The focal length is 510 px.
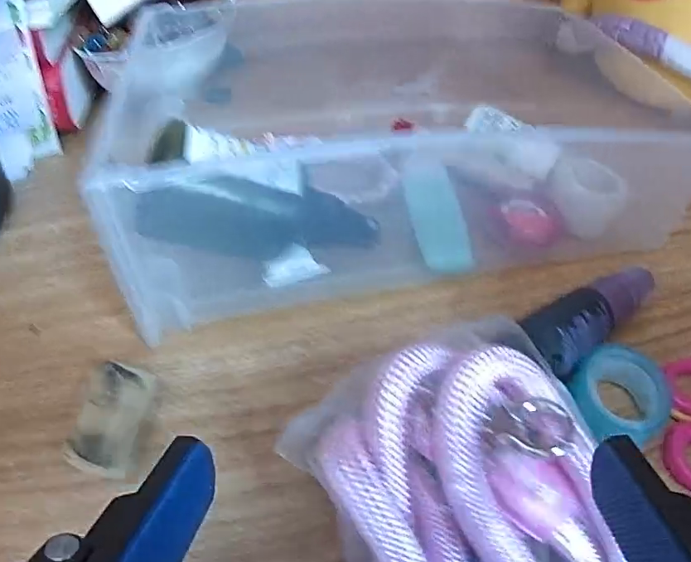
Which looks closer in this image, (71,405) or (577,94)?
(71,405)

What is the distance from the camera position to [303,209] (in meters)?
0.161

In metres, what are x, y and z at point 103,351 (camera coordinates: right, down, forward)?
(-0.097, 0.026, 0.186)

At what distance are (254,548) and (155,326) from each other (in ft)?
0.290

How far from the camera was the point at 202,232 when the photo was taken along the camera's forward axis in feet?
0.513

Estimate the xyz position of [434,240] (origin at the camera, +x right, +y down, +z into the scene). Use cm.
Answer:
(3.3, -1.5, 19.0)

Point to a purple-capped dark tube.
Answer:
[587, 307]

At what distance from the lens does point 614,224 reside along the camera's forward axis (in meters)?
0.208

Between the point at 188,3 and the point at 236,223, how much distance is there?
0.712 ft

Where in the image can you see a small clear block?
(114, 415)

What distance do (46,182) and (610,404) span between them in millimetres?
310

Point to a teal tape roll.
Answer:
(624, 403)

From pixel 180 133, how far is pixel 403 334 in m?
0.110

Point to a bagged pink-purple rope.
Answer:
(487,515)

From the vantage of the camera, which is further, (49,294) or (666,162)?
(49,294)

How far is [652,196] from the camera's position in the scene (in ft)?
0.647

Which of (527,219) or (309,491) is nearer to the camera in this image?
(309,491)

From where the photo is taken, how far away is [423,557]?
108 millimetres

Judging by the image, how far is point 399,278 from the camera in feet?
0.673

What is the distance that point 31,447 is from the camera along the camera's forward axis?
0.512ft

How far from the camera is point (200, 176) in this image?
0.138 m
